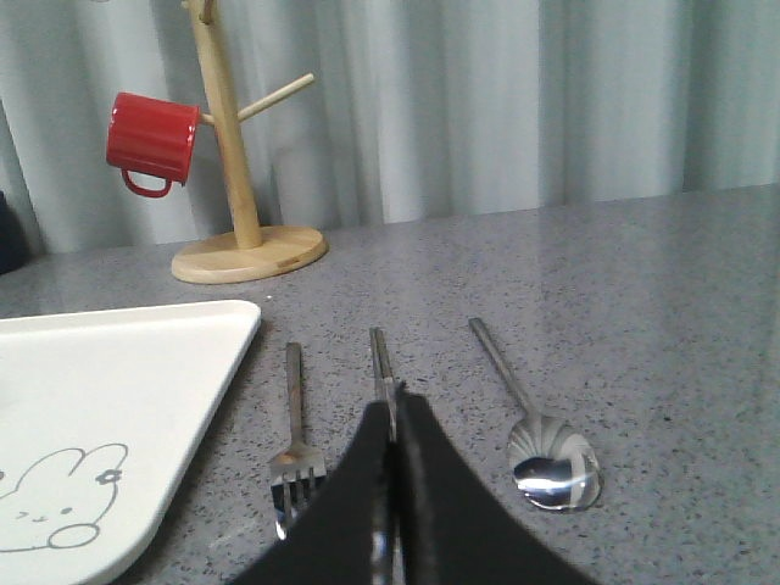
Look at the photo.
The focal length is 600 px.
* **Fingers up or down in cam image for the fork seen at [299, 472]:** down
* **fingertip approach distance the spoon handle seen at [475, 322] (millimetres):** 267
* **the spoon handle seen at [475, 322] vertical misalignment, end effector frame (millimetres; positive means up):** -97
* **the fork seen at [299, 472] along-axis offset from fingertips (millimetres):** 110
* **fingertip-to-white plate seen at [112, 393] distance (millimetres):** 298
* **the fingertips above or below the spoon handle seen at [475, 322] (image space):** below
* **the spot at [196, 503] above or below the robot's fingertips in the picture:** below
